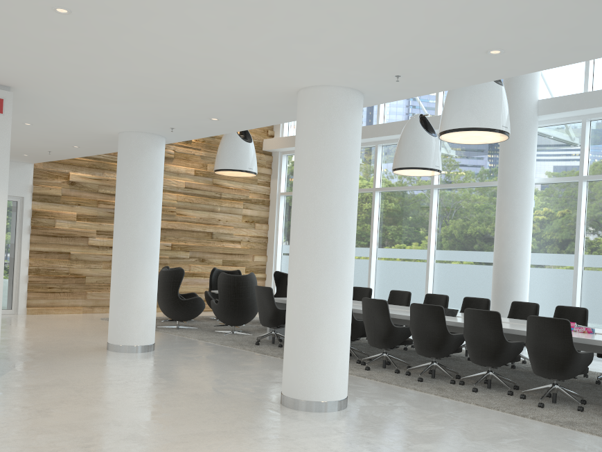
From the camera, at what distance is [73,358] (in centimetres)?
792

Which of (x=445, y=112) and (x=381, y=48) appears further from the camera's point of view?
(x=445, y=112)

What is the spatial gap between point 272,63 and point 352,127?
1069mm

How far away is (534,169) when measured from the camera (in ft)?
37.0

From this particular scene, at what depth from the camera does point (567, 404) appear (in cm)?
660

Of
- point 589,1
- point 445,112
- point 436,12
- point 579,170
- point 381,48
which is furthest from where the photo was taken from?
point 579,170

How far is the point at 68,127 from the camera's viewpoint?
28.6 ft

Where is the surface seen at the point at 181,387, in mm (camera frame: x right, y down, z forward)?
(-1281, 1728, 6485)

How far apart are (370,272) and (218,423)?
31.0 feet

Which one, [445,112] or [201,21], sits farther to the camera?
[445,112]

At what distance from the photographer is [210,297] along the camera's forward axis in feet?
43.2

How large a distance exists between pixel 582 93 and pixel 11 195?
11.0 meters

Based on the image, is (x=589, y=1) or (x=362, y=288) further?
(x=362, y=288)

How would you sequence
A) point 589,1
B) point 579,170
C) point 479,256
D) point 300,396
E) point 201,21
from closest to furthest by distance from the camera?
point 589,1
point 201,21
point 300,396
point 579,170
point 479,256

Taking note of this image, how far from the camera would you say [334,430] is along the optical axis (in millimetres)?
5155

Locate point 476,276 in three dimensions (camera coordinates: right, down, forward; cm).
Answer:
(361, 103, 1256)

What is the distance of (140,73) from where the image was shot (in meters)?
5.88

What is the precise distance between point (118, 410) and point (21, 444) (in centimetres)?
114

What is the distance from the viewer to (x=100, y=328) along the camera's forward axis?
36.2 feet

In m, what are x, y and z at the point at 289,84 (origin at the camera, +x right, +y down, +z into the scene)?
(-0.11, -1.34, 5.97)

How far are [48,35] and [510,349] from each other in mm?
5661

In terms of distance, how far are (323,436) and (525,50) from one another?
340 centimetres

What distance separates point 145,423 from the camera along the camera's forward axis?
5.07m
